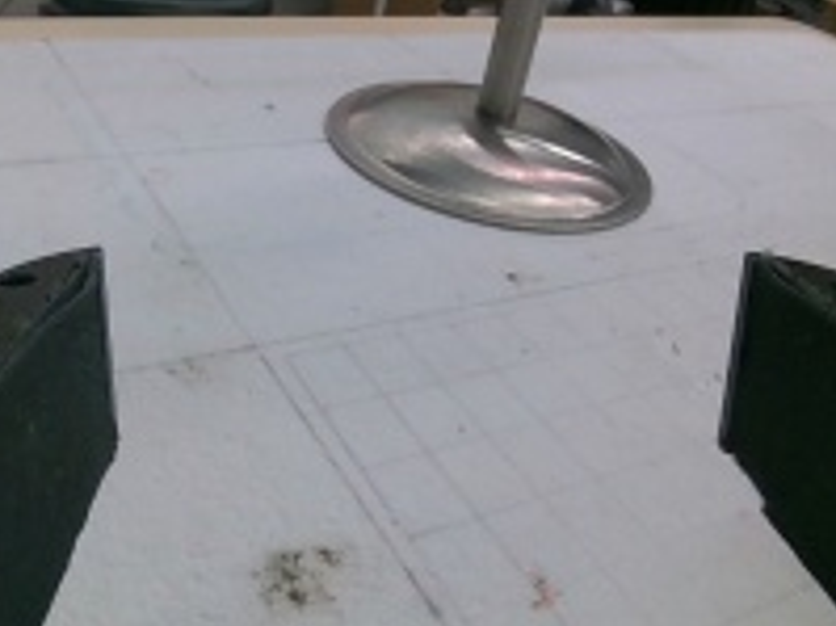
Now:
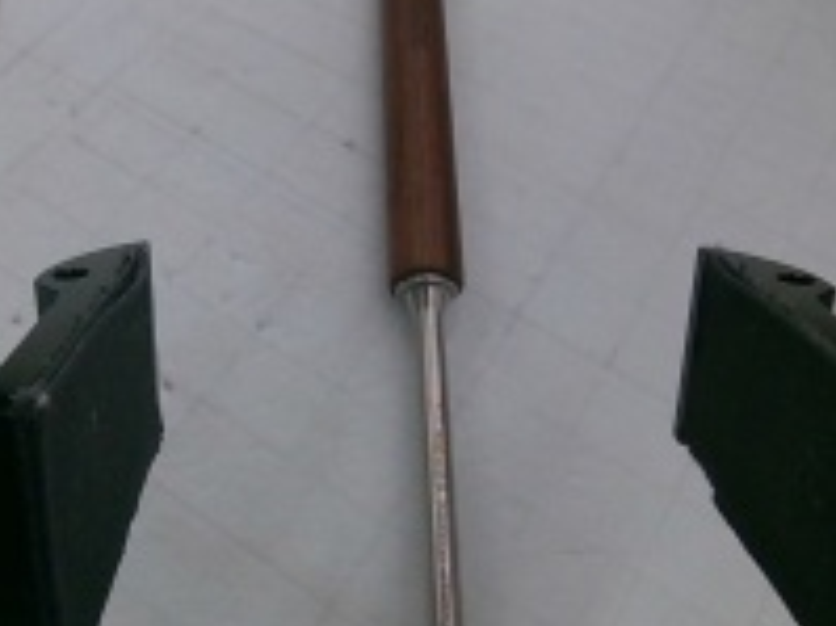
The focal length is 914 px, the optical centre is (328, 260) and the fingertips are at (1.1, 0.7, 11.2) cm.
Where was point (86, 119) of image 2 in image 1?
[708, 268]
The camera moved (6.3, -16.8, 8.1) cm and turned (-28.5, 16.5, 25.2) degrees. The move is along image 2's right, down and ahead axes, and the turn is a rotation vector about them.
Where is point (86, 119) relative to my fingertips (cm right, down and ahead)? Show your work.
Match in image 1: (708, 268)
Lens distortion: small
Corrected for the turn = (708, 268) rotated by (28.5, -16.5, -25.2) degrees = (323, -324)
Shift in y = -324 - 119 = -443 px
Pixels from centre = -324 - 260 = -584 px
Depth = (focal length * move down - pixels from centre * move ahead) / shift = (914 * (-16.8) - (-584) * 8.1) / (-443) = (-15355.2 - (-4730.4)) / (-443) = -10624.8 / (-443) = 24.0 cm
Right of the camera = (x - centre x) * depth / focal length = (86 - 328) * 24.0 / 914 = -6.4 cm
Down from the camera = (y - centre y) * depth / focal length = (119 - 260) * 24.0 / 914 = -3.7 cm
From the fingertips = (right, down, depth) - fingertips = (-6.4, -3.7, 24.0) - (1.1, 0.7, 11.2) = (-7.5, -4.4, 12.8) cm
Would closing now pinch that exact spot? no
